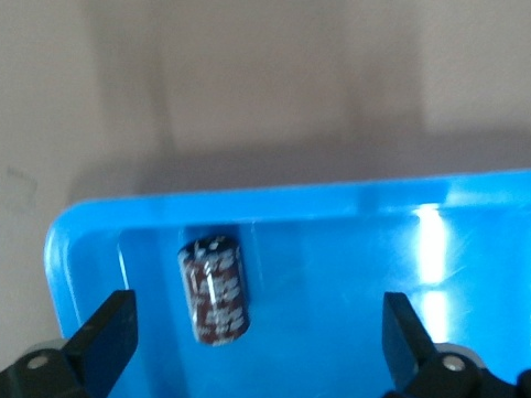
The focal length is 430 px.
TCP lateral offset to the dark brown capacitor (inches; count right as positive) = -0.9
forward reach from fingertips to the dark brown capacitor (inches) = 1.5
